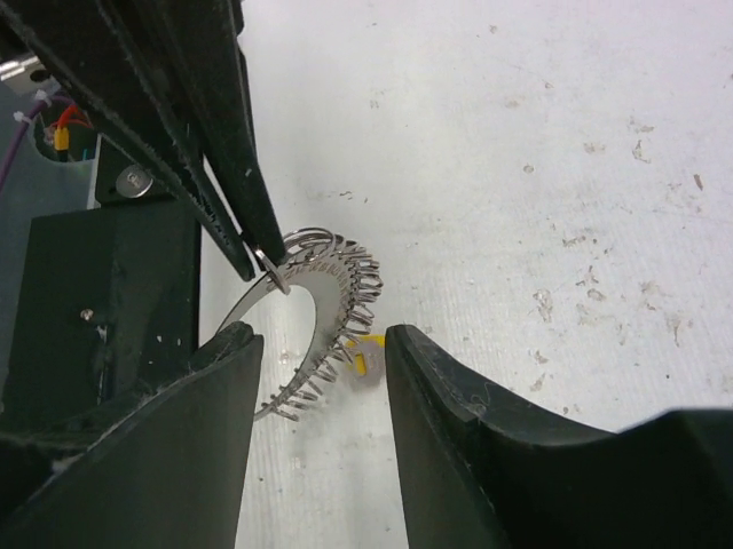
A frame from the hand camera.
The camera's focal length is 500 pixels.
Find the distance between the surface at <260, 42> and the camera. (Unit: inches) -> Estimated at 16.8 in.
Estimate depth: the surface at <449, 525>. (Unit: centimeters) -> The surface at <449, 525> sits about 7.8 cm away.
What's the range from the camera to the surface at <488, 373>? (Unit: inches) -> It's about 12.1 in away.
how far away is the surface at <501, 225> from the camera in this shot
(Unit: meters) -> Roughly 0.345 m.
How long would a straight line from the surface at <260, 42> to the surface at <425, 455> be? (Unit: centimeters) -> About 42.1 cm, straight-line.
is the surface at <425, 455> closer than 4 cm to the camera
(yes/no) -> no
